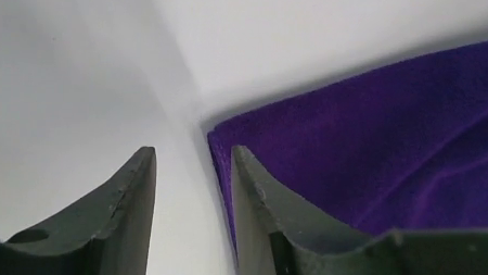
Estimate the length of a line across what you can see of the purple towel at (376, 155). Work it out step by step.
True size ≈ 8.3 cm
Endpoints: (373, 70), (379, 231)
Size in pixels = √((379 - 373)² + (231 - 70)²) = 161 px
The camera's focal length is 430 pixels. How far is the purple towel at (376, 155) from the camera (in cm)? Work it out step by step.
Depth = focal length × true size / size in pixels = 430 × 8.3 / 161 = 22.2 cm
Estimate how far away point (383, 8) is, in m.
0.203
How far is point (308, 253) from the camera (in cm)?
5.6
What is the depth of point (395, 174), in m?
0.208
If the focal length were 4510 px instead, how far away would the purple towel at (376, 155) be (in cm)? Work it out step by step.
Depth = focal length × true size / size in pixels = 4510 × 8.3 / 161 = 232.5 cm
